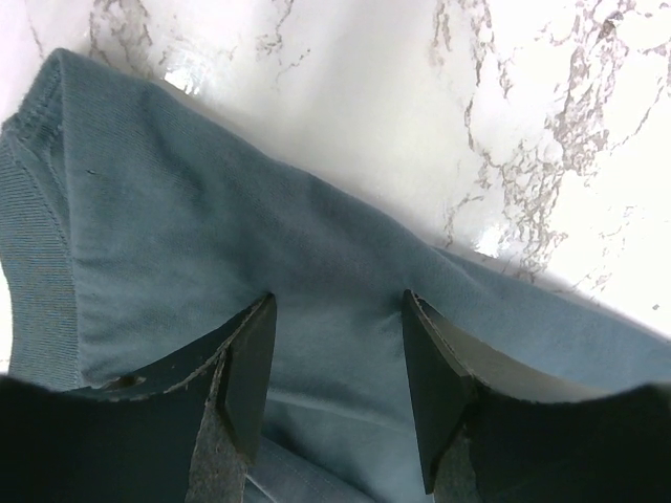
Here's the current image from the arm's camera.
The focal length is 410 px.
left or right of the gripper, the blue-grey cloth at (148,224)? left
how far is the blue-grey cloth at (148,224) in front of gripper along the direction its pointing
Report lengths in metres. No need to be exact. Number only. 0.01
